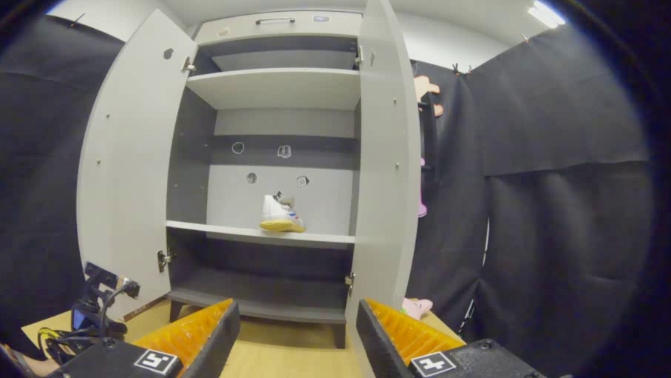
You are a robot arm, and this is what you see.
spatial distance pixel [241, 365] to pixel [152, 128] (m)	0.634
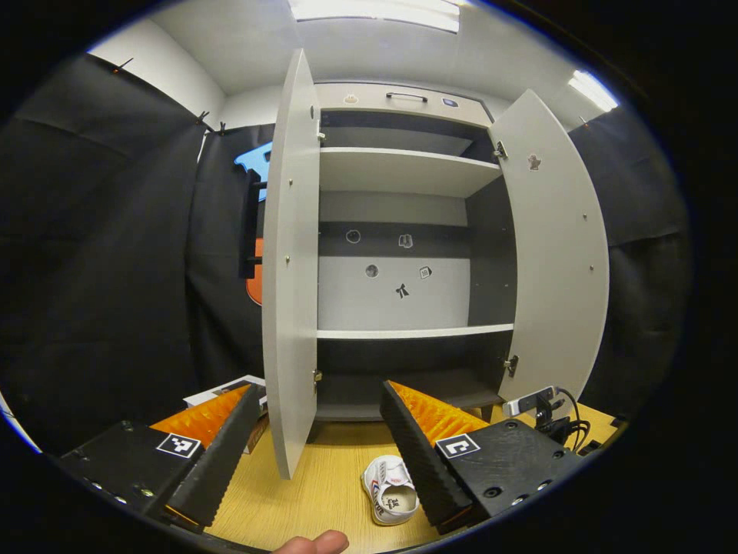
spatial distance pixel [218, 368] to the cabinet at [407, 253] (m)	0.902
